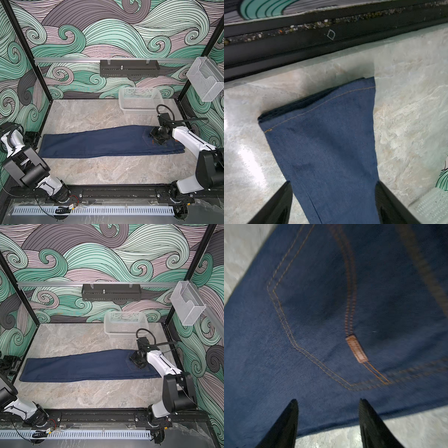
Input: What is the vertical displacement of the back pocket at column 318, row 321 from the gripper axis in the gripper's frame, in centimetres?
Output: Up: 3.7cm.
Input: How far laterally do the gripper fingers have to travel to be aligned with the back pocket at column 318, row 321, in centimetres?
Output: Left: 0.8cm.
